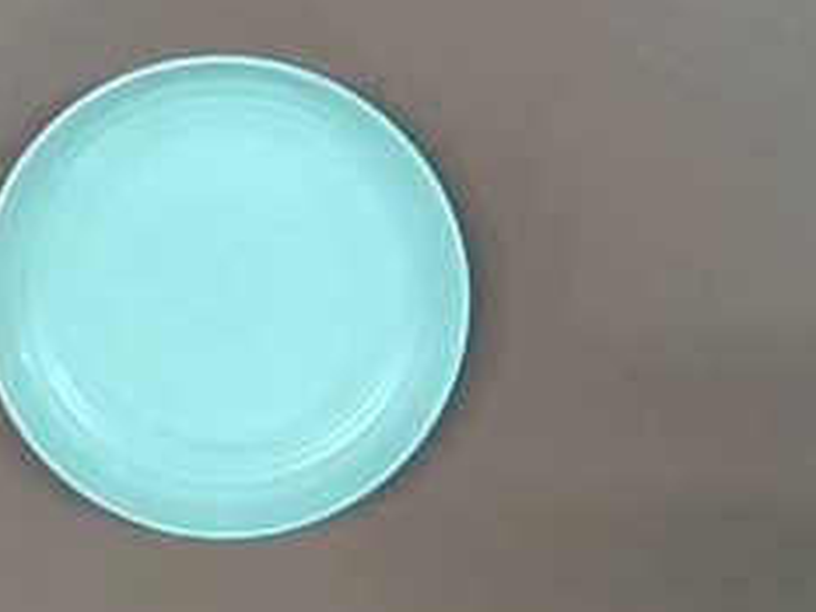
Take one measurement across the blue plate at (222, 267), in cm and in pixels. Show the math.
True size ≈ 19.9 cm
Edge pixels: (224, 57), (224, 536)
Size in pixels = 536 − 57 = 479 px
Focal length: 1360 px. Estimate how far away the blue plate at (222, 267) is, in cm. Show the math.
Depth = focal length × true size ÷ size in pixels = 1360 × 19.9 ÷ 479 = 56.5 cm
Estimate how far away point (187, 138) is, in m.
0.559
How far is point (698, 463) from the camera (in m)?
0.580
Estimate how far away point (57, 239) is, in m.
0.561
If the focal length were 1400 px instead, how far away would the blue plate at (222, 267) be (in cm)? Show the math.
Depth = focal length × true size ÷ size in pixels = 1400 × 19.9 ÷ 479 = 58.2 cm
